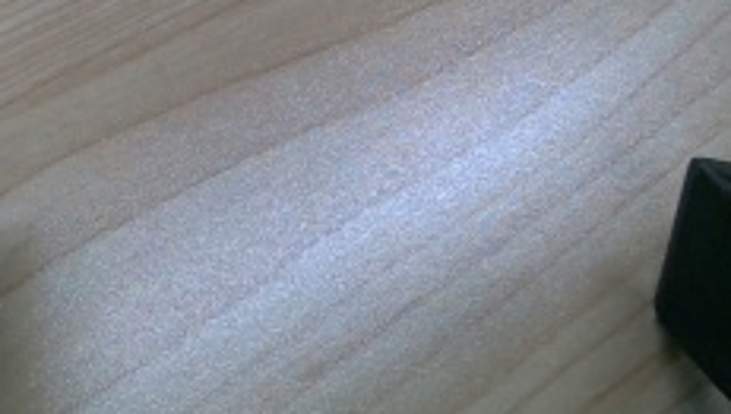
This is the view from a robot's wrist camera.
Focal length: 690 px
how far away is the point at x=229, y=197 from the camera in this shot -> 10.2 cm
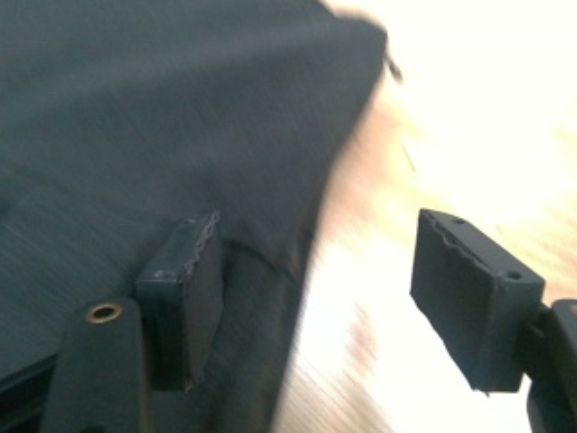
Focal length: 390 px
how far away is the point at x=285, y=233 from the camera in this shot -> 15.3 cm
